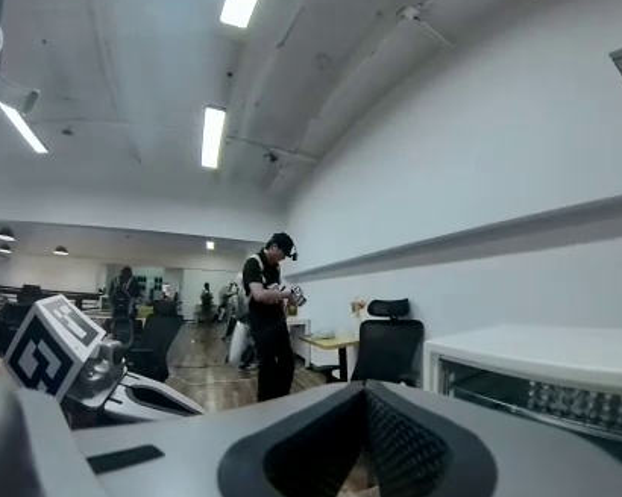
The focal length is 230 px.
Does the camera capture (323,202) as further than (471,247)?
Yes

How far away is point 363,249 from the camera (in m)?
2.109

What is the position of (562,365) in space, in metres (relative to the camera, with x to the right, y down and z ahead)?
(0.244, 0.116, 0.123)

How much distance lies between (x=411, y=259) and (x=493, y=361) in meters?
1.565

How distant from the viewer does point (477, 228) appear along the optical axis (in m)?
1.087

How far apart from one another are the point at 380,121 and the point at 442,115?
31.07 inches

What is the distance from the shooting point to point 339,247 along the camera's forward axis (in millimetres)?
2527

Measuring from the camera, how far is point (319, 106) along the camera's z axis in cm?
238.9

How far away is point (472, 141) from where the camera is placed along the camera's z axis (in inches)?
44.81

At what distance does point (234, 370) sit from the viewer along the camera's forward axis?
301.9cm

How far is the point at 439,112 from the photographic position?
1390mm

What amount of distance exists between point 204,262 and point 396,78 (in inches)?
198.01

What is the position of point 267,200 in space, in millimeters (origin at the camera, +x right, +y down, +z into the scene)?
(-845, -922, 4491)

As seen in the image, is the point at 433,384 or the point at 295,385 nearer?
the point at 433,384

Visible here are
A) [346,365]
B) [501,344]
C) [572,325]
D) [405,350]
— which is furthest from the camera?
[346,365]

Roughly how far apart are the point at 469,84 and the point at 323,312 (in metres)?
2.821

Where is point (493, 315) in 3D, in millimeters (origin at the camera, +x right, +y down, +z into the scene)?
(1040, 382, 1009)

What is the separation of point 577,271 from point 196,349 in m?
5.188

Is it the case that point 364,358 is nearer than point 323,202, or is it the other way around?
point 364,358

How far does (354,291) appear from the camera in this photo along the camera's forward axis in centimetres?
234.3

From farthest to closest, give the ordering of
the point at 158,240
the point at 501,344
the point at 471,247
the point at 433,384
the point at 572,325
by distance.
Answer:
1. the point at 158,240
2. the point at 471,247
3. the point at 572,325
4. the point at 433,384
5. the point at 501,344

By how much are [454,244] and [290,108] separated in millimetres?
2477

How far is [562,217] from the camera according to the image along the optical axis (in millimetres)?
717
